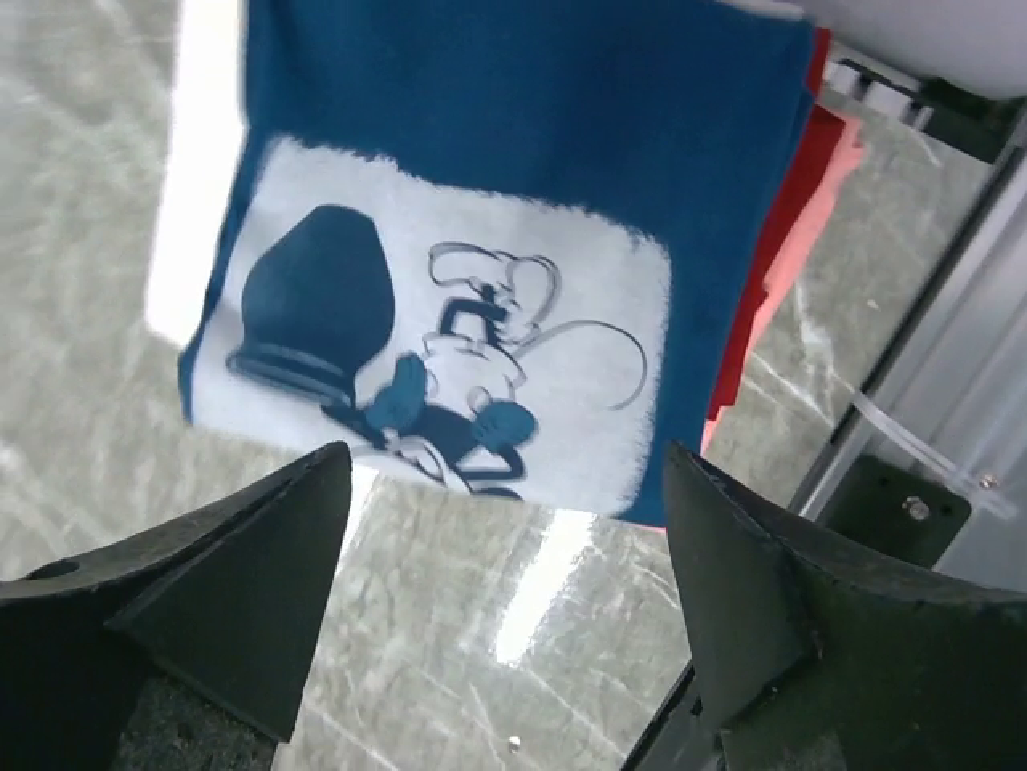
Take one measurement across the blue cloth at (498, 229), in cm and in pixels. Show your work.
True span ≈ 21.6 cm
Endpoints: (236, 179), (745, 277)
Apparent span = √((745 − 236)² + (277 − 179)²) = 518 px
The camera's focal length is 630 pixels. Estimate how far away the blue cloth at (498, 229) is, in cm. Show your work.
Distance from the camera = focal length × true span ÷ apparent span = 630 × 21.6 ÷ 518 = 26.3 cm
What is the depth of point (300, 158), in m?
0.257
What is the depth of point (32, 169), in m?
0.328
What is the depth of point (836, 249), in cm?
32.1
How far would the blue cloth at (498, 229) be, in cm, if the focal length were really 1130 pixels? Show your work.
Distance from the camera = focal length × true span ÷ apparent span = 1130 × 21.6 ÷ 518 = 47.1 cm
